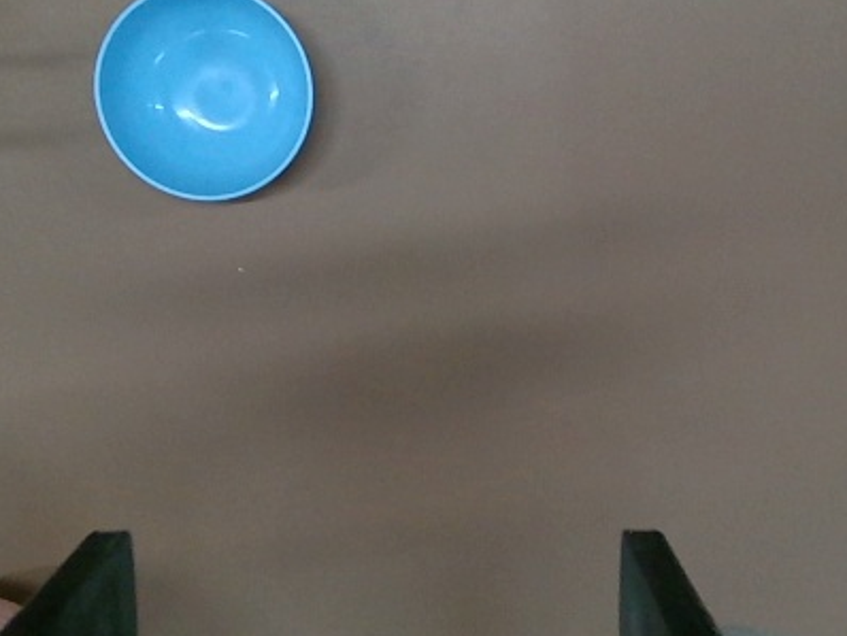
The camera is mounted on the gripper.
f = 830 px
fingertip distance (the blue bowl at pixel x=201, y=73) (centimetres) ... 44.2
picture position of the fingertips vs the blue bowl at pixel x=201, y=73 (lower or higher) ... lower
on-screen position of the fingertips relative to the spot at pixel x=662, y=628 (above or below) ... above
